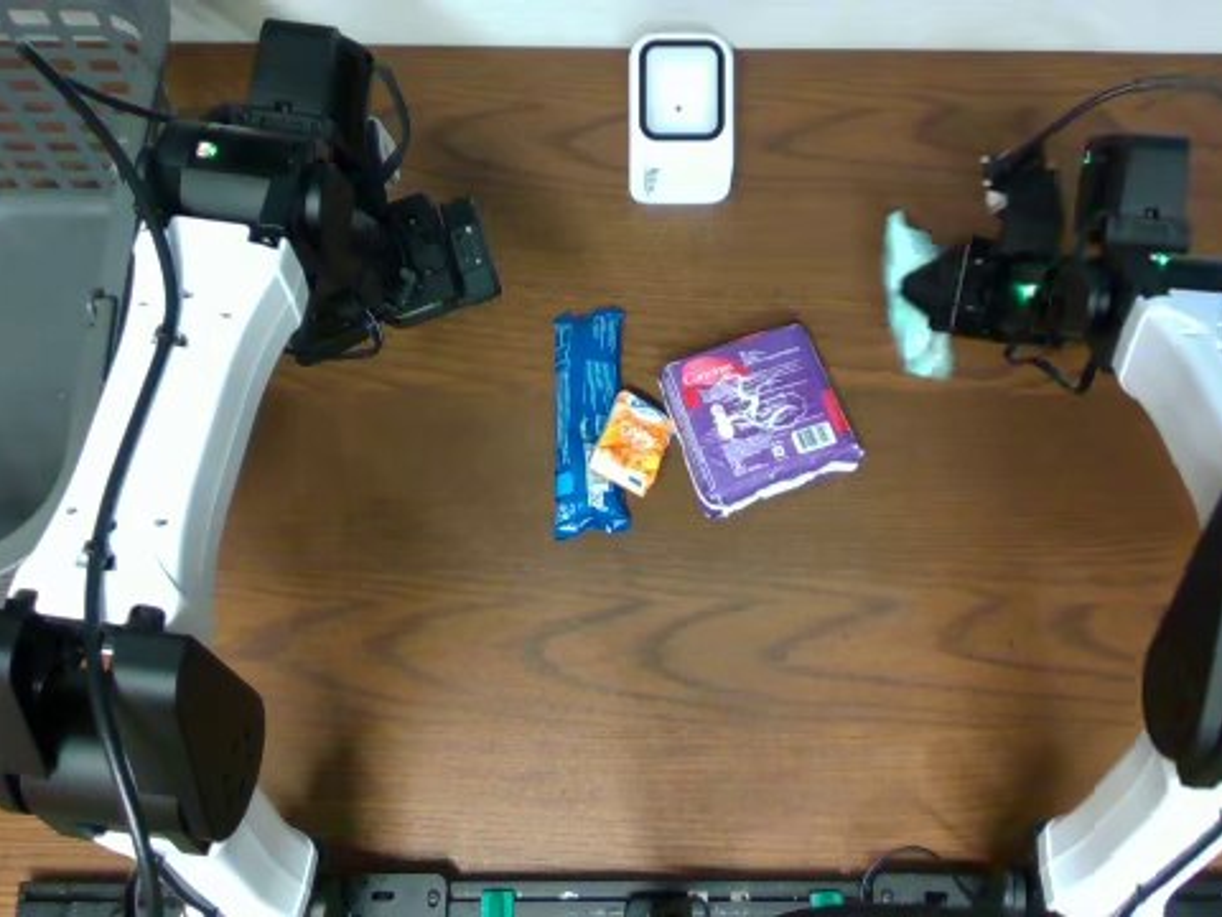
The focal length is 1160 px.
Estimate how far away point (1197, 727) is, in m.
0.487
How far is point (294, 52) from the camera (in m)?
0.574
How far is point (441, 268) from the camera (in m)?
0.679
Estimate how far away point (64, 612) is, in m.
0.425
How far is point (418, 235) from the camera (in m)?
0.684
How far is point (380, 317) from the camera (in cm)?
68.6
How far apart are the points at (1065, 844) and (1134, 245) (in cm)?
35.2
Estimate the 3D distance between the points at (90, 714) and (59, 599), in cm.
6.5
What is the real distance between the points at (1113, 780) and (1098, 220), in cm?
33.3
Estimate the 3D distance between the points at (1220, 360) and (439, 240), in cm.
42.1
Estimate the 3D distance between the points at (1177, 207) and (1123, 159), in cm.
4.2
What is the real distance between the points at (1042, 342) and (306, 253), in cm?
53.7
